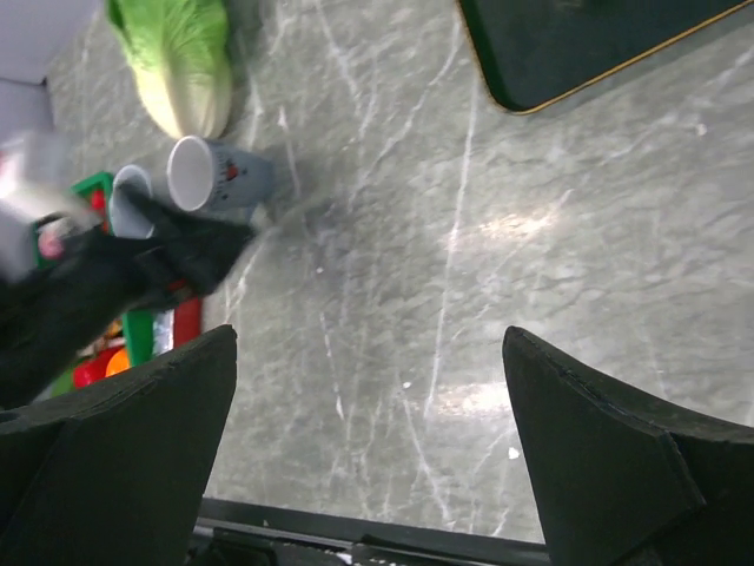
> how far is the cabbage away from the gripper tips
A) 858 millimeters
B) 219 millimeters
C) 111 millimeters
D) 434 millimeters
D) 434 millimeters
